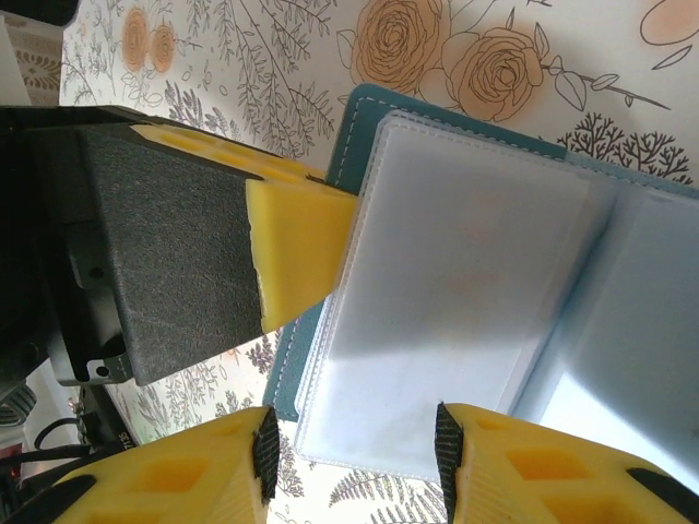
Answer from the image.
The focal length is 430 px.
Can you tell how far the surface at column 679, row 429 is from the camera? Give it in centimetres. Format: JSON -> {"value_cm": 9.4}
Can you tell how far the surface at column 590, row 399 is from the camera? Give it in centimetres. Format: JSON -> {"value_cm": 10.5}
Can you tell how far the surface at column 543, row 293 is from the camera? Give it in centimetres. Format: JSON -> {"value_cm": 10.7}
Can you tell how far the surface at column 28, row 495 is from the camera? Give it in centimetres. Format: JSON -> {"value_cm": 29.2}
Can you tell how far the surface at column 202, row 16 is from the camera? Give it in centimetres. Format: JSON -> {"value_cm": 22.4}
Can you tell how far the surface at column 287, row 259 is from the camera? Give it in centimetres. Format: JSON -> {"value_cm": 9.5}
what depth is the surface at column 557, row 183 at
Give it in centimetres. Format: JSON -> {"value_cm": 9.7}
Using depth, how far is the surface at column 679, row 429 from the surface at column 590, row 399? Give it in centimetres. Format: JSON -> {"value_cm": 1.8}
